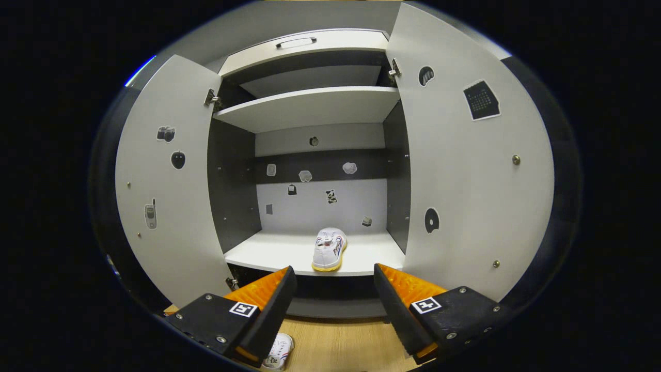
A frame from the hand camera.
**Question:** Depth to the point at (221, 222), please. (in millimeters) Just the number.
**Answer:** 389

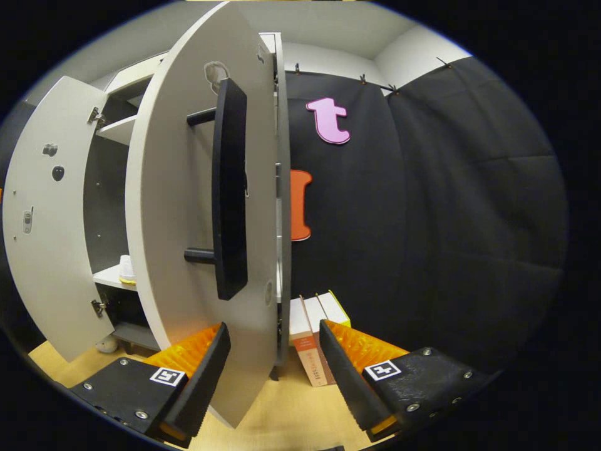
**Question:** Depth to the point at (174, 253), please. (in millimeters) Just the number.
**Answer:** 117

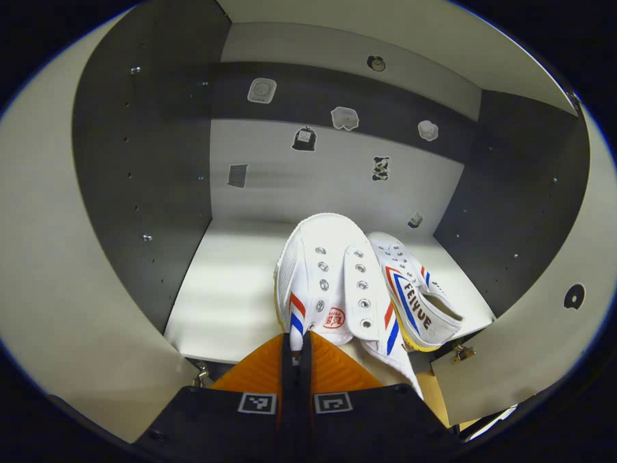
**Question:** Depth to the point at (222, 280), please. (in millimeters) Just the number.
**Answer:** 222

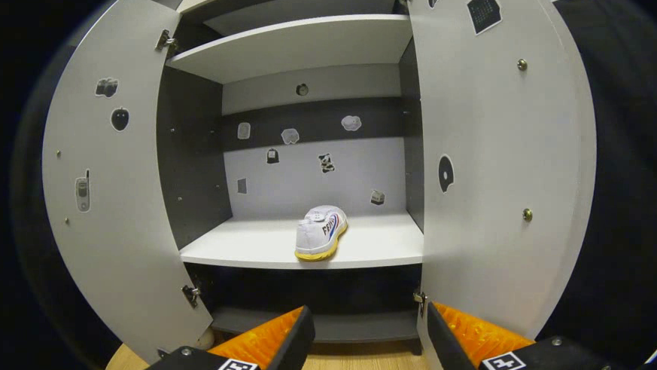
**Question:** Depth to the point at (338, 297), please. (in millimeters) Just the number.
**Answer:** 538

